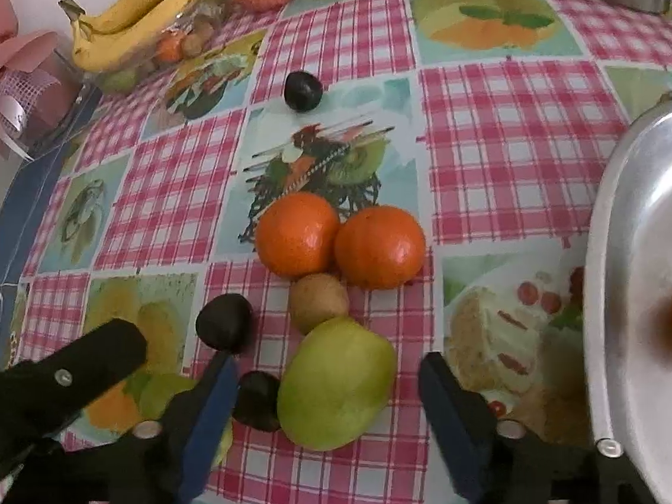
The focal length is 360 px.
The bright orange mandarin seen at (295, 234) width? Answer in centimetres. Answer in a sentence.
Width-wise, the bright orange mandarin seen at (295, 234) comes in at 3.5 cm.
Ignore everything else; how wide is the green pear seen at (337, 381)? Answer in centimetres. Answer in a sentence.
The span of the green pear seen at (337, 381) from edge to edge is 3.6 cm.
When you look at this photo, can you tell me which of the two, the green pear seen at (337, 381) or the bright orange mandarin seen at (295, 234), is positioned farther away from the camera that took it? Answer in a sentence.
In this photo, of the green pear seen at (337, 381) and the bright orange mandarin seen at (295, 234), the more distant one is the bright orange mandarin.
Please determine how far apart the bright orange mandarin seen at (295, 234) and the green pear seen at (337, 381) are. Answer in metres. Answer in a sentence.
From the bright orange mandarin seen at (295, 234) to the green pear seen at (337, 381) it is 0.063 m.
